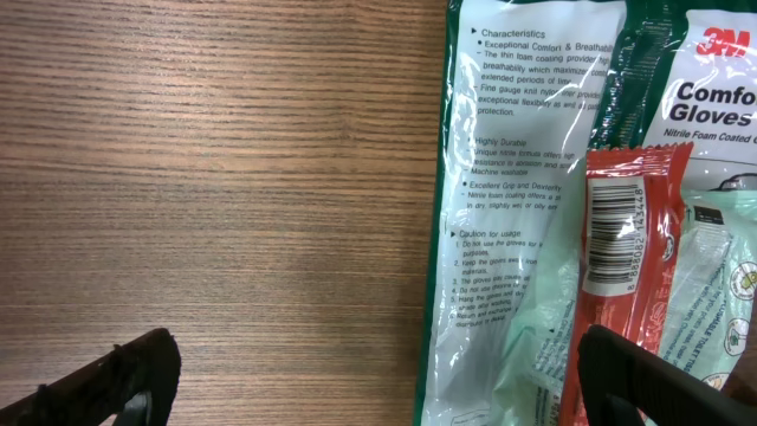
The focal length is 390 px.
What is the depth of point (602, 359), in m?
0.079
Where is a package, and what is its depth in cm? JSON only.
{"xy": [526, 60], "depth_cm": 12.4}
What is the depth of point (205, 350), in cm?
16.2
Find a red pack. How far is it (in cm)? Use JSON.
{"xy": [634, 202], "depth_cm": 9.8}
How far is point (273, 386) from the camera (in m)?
0.168
